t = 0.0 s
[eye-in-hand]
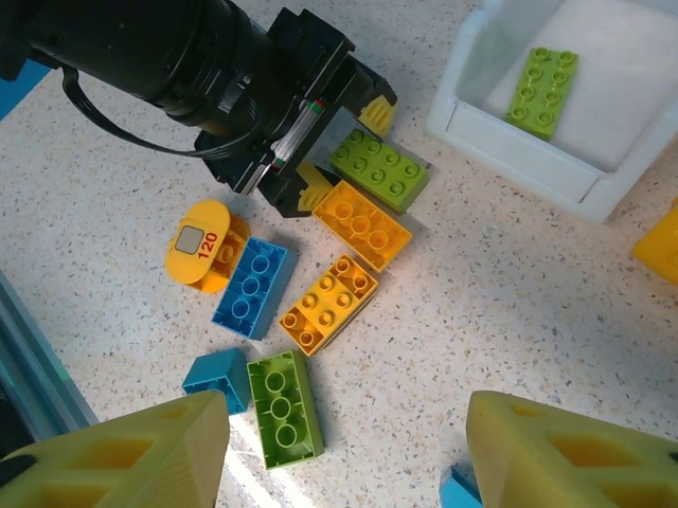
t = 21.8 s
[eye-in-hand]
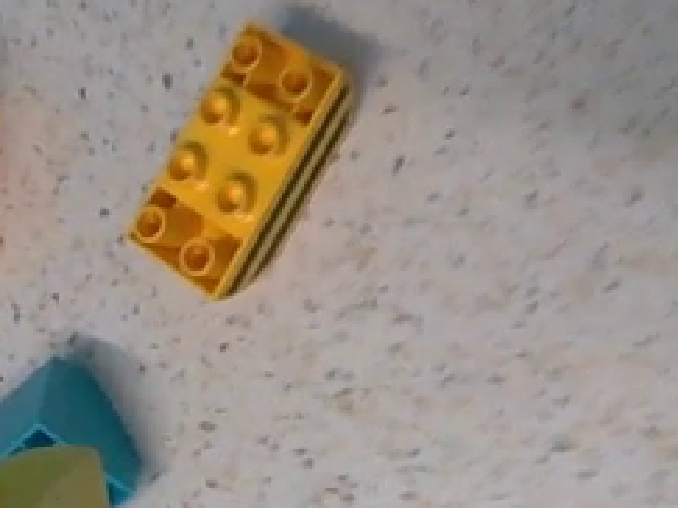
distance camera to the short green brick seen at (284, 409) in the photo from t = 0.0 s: 25.4 centimetres
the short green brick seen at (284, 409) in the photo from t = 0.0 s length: 6.4 centimetres
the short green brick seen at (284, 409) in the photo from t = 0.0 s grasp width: 3.6 centimetres
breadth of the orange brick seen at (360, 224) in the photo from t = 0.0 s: 3.0 centimetres
